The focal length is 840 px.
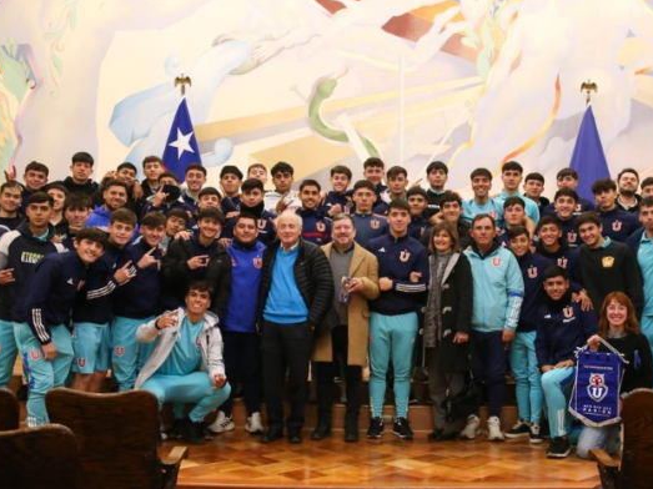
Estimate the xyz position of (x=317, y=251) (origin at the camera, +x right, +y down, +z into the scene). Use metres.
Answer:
(-0.06, 0.05, 5.56)

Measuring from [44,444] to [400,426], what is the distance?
11.1ft

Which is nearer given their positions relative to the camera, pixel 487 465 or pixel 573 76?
pixel 487 465

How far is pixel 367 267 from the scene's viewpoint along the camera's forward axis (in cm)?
562

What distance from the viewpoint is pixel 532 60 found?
8.74 m

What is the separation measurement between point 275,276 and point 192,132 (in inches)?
147

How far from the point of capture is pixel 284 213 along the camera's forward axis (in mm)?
5566

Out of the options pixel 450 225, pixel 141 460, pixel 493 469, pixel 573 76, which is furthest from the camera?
pixel 573 76

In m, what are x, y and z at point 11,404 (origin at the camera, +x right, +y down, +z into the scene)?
(-1.24, 0.63, 3.35)

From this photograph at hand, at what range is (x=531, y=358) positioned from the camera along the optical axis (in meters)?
5.63

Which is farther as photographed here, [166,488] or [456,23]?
[456,23]

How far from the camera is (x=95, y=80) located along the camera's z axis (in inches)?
360

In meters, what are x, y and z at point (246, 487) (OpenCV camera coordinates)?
(-0.41, 1.24, 4.30)

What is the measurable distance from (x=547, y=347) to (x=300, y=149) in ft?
13.8

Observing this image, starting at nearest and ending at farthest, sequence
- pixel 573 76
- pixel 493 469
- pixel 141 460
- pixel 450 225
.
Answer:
pixel 141 460 → pixel 493 469 → pixel 450 225 → pixel 573 76

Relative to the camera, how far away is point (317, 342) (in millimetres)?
5566

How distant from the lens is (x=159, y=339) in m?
5.31

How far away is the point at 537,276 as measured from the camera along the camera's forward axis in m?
5.65

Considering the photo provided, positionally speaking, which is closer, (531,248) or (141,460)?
(141,460)

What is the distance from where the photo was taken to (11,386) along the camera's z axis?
5.99m

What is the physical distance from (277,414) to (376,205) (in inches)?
78.3

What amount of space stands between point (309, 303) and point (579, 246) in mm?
1938

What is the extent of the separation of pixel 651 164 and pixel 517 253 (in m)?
3.53
